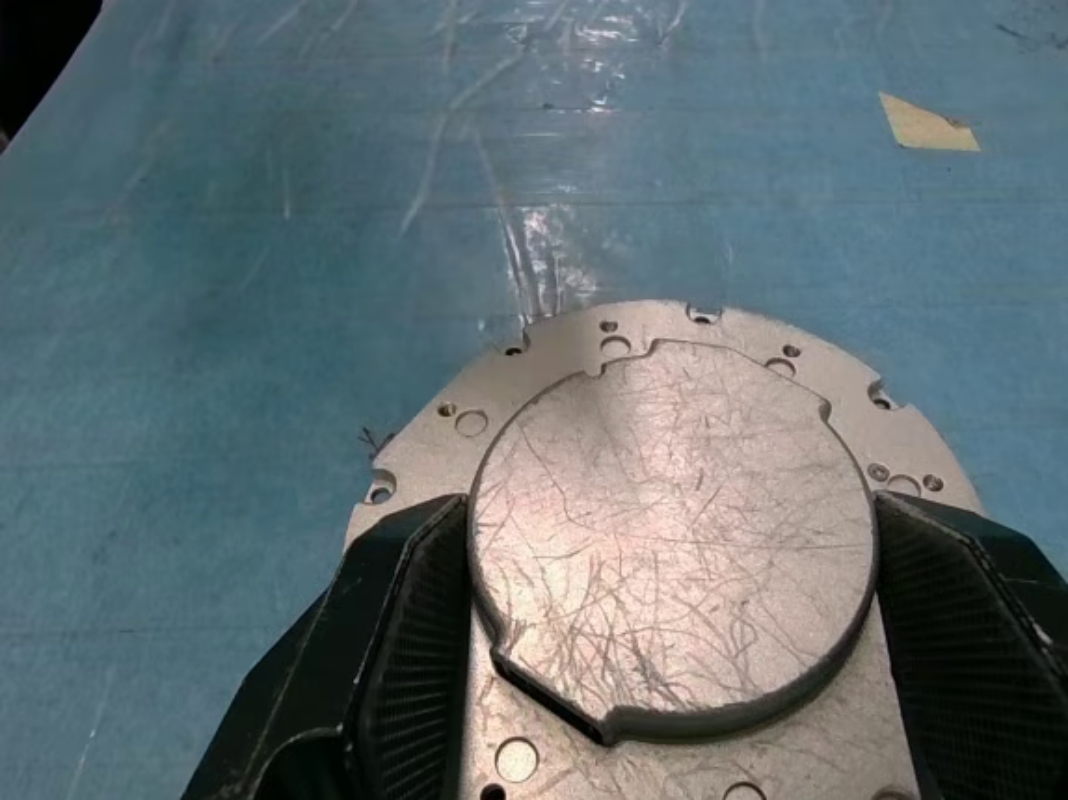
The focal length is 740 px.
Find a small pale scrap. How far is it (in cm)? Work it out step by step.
Location: (920, 129)
Edges: (888, 117), (977, 150)
Size in the image = sqrt((977 - 888)**2 + (150 - 117)**2) = 95 px
Physical size ~ 2.8 cm
Distance = focal length * physical size / size in the image = 740 * 2.8 / 95 = 21.8 cm
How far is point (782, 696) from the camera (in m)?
0.08
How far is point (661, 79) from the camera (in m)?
0.23
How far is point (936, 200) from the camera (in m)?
0.20
